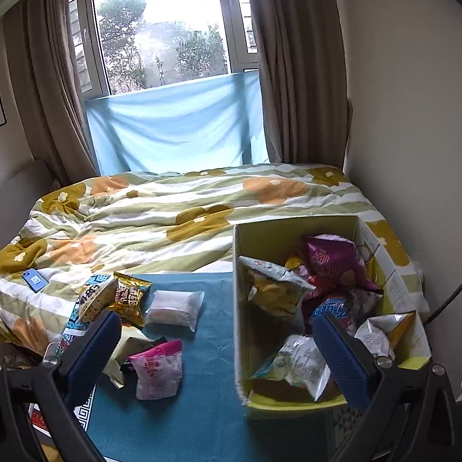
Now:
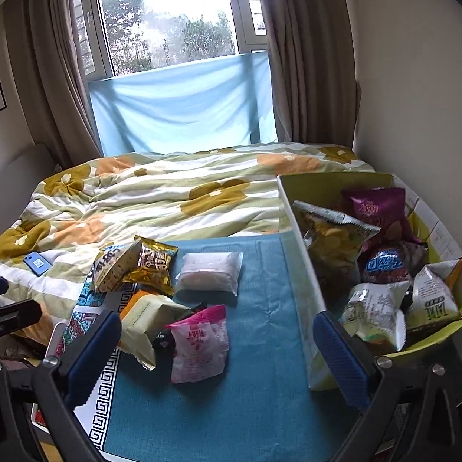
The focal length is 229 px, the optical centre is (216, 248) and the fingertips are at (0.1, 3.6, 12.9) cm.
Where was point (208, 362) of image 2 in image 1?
[162, 386]
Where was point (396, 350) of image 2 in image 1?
[313, 399]
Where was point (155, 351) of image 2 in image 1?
[123, 373]
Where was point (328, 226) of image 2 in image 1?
[267, 282]
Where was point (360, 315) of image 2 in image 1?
[288, 363]
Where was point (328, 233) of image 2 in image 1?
[266, 289]
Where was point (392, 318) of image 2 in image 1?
[314, 371]
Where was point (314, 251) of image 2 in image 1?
[255, 303]
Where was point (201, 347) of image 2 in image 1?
[155, 375]
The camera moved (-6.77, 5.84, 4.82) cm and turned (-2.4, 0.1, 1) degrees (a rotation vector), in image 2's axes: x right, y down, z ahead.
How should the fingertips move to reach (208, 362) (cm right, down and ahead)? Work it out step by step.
In image 1: (162, 386)
Lens distortion: too large to triangulate
Depth by eye ~ 25.5 cm
Right of the camera ~ -1.0 cm
Down from the camera ~ 14.0 cm
Offset = (right, down, depth) - fingertips = (-1.0, 14.0, 25.5) - (0.1, 3.6, 12.9) = (-1.1, 10.4, 12.6) cm
Between the fingers? no
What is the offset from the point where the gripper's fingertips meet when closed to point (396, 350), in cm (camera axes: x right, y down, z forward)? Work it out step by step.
In image 1: (313, 399)
Lens distortion: too large to triangulate
Depth by eye ~ 15.5 cm
Right of the camera ~ 17.8 cm
Down from the camera ~ 10.0 cm
Offset = (right, down, depth) - fingertips = (17.8, 10.0, 15.5) - (0.1, 3.6, 12.9) = (17.7, 6.4, 2.6) cm
Between the fingers? no
